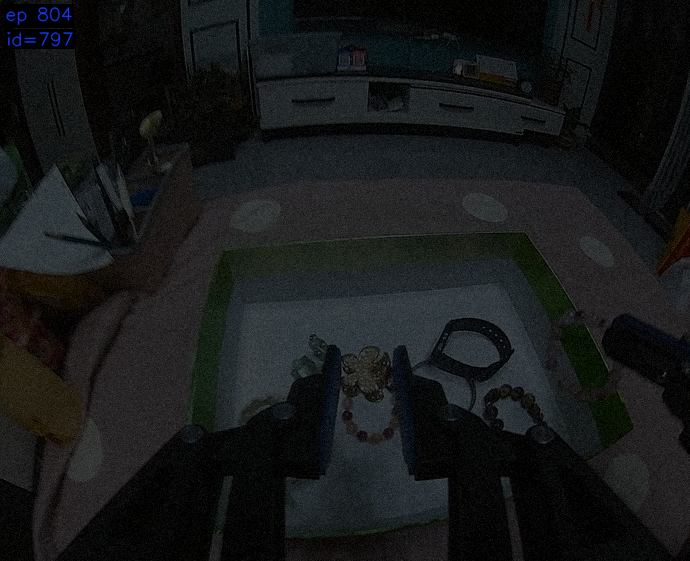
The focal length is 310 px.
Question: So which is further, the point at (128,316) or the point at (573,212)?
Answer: point at (573,212)

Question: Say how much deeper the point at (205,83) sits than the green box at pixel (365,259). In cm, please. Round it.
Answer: 108

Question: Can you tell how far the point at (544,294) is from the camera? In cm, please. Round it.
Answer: 23

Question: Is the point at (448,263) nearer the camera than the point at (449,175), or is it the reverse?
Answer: point at (448,263)

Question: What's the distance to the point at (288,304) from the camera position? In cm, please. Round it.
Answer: 29

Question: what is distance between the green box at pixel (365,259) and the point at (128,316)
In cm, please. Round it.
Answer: 27

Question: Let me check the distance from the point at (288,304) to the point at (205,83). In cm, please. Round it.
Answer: 171

